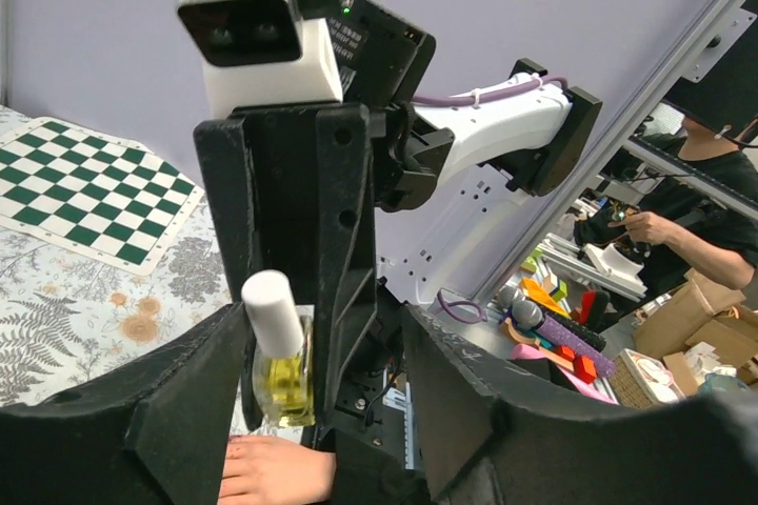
required lateral move for the white cap at (266, 294): Left.
the black sleeve at (372, 481) distance from fingertips: 15.2 in.
the bottle at (282, 330) lateral displacement: 0.5 in to the left.
